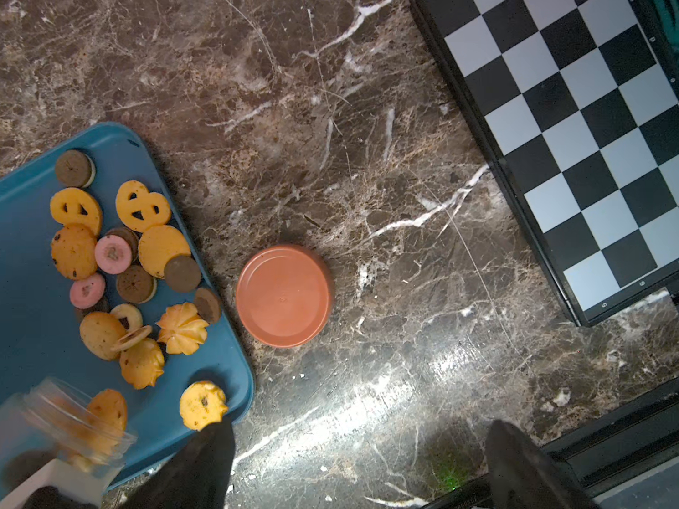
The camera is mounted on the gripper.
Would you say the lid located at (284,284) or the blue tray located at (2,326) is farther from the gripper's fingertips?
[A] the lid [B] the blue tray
[B] the blue tray
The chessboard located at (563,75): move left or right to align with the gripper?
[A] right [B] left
[B] left
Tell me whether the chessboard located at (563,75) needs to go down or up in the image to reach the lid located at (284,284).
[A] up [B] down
[B] down
